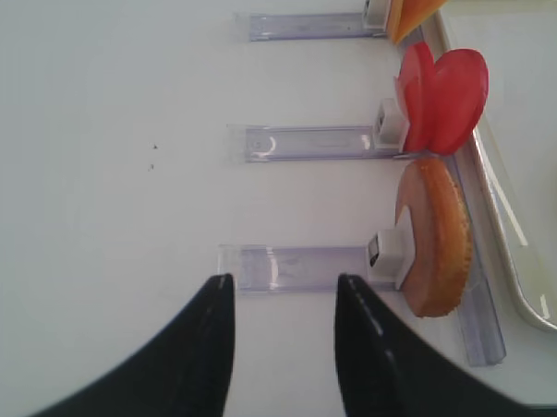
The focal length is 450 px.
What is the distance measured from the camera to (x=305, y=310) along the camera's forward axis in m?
0.33

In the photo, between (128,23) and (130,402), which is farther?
(128,23)

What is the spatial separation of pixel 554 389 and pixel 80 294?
0.33 metres

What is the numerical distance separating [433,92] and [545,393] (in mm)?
221

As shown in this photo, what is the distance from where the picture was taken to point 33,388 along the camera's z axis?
308 mm

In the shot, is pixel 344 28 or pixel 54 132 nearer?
pixel 54 132

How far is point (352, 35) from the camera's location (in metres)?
0.48

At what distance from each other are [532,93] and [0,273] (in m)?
0.48

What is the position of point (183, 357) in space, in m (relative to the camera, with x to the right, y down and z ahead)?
(-0.016, 0.025, 0.078)

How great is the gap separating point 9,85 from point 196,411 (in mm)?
489

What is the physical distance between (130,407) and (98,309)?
29.6 cm

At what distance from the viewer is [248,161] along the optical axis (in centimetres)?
39.7

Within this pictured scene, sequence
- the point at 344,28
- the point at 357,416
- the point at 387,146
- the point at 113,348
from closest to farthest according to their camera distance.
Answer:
1. the point at 357,416
2. the point at 113,348
3. the point at 387,146
4. the point at 344,28

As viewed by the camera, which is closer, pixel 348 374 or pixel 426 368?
pixel 426 368

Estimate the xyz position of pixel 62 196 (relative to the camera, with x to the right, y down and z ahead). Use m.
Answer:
(-0.182, -0.010, 0.386)

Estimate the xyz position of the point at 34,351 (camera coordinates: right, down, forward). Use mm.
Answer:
(-168, 98, 321)

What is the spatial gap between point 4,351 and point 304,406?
210 millimetres

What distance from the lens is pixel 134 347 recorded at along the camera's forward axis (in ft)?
1.05

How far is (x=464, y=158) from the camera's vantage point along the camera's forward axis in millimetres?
377

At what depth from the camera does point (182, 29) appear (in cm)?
49.2

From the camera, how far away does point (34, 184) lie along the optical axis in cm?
39.3

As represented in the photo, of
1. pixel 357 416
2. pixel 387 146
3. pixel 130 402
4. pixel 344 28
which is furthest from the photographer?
pixel 344 28

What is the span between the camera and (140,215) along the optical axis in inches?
14.71
